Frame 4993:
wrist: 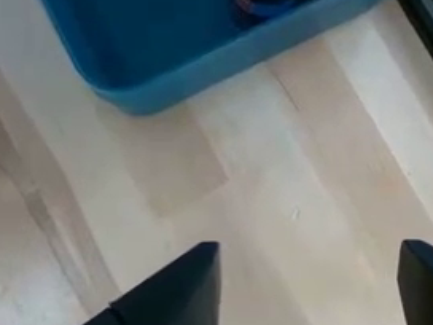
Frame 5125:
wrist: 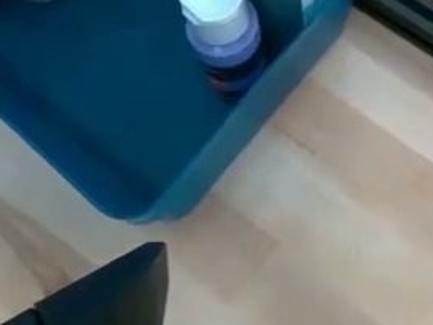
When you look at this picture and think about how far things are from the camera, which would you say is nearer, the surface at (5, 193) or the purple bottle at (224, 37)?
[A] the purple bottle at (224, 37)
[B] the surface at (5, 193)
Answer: A
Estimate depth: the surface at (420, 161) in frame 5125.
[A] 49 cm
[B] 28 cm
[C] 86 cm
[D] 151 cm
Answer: B
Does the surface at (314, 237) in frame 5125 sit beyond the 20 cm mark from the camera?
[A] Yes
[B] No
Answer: A
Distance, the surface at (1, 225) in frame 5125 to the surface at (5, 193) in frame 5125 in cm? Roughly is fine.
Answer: 2 cm
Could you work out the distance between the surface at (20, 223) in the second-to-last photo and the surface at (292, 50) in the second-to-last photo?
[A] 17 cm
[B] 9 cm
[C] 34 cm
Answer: A
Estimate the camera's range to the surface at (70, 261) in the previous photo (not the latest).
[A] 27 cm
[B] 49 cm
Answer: A
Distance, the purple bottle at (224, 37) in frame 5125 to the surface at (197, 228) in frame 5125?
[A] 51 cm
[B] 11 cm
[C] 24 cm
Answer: B
